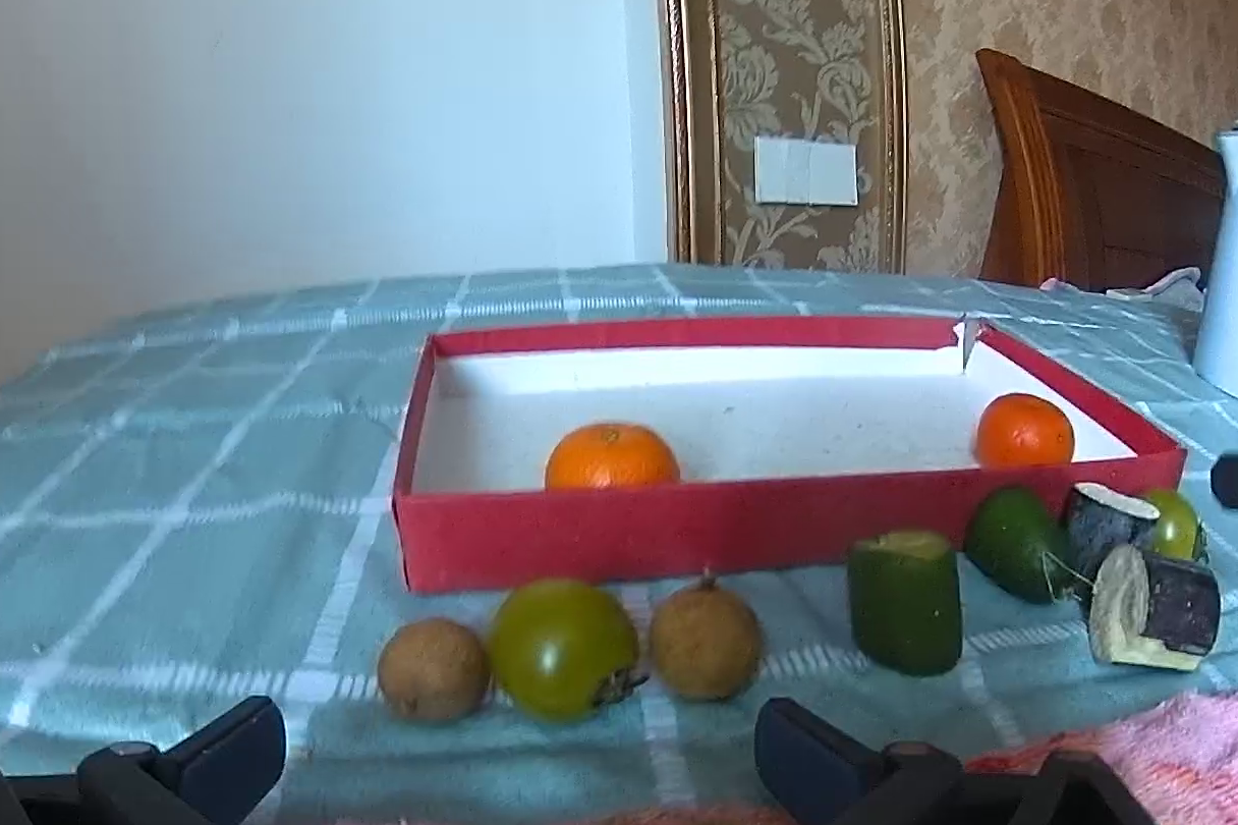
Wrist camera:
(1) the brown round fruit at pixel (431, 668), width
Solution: About 1.0 inches
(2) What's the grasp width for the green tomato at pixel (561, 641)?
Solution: About 1.3 inches
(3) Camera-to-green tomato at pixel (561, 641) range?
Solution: About 6.6 inches
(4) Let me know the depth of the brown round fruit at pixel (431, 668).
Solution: About 6.8 inches
